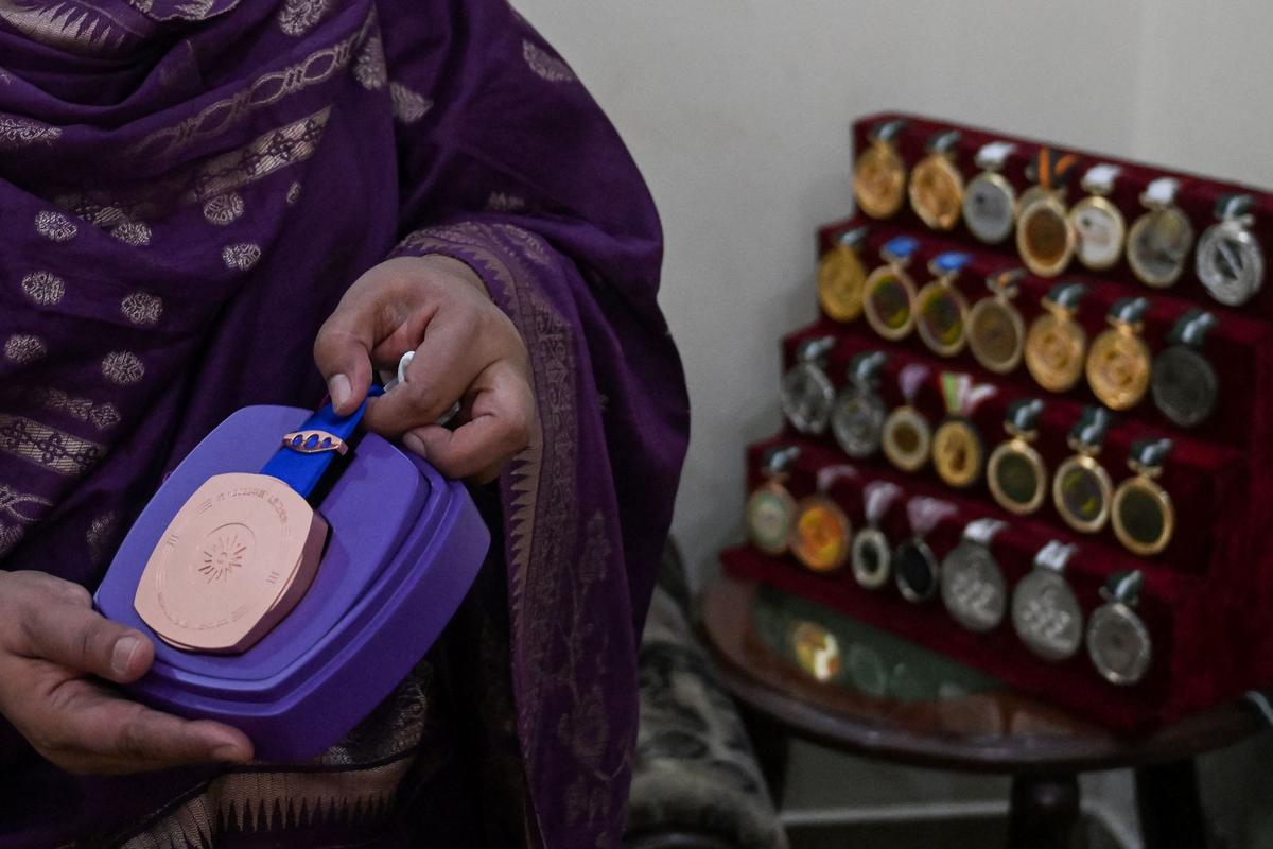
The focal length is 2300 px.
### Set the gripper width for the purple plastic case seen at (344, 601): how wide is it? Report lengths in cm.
Approx. 16.9 centimeters.

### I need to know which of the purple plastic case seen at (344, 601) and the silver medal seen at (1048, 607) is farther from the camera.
The silver medal.

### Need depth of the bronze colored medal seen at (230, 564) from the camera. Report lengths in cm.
Approx. 101.2 centimeters.

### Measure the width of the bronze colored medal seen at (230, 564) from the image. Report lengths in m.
Approx. 0.087 meters.

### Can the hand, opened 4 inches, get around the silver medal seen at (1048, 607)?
Yes.

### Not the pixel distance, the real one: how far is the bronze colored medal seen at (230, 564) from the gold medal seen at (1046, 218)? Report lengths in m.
Approx. 0.791 meters.

